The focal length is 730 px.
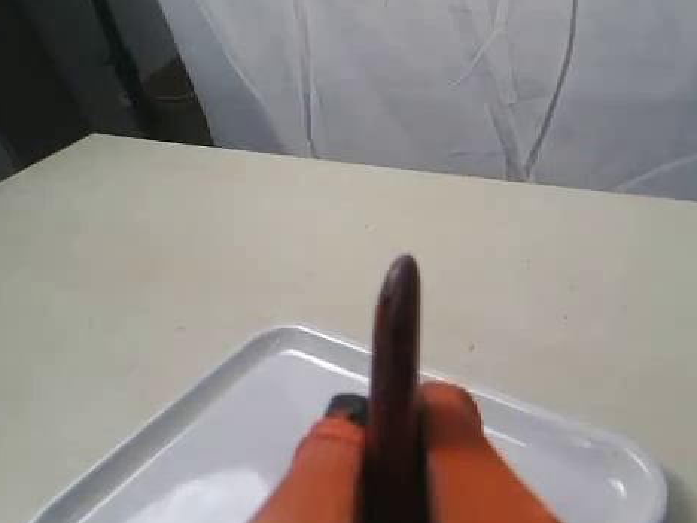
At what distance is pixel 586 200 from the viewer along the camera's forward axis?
51.3 centimetres

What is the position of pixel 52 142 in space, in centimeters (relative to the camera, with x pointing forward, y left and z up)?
(122.2, 47.8, 19.4)

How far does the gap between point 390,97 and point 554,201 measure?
0.30m

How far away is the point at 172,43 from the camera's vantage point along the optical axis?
0.93 m

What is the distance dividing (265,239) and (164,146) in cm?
33.6

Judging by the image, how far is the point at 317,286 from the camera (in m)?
0.51

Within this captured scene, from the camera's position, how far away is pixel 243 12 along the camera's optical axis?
0.83 metres

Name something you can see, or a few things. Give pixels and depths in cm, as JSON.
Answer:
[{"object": "tray", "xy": [136, 522], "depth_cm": 37.4}, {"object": "spoon", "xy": [393, 414], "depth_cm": 9.5}]

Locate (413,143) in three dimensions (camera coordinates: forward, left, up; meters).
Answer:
(0.792, -0.070, 0.128)

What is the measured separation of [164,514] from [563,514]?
0.637 feet

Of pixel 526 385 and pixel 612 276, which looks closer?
pixel 526 385

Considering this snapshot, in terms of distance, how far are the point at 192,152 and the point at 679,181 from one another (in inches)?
20.06

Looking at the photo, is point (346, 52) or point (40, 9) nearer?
point (346, 52)

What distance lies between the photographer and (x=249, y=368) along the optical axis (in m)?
0.45

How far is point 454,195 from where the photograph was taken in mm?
571

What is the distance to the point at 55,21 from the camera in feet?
3.52

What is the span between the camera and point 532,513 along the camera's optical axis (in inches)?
3.15

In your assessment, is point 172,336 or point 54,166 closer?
point 172,336
